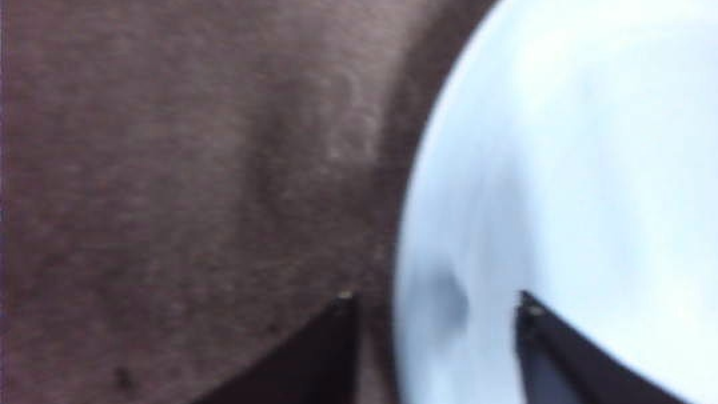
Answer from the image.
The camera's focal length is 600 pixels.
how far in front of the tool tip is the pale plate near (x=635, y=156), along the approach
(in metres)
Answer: About 0.052 metres.
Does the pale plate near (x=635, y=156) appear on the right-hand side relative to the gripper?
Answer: Yep.
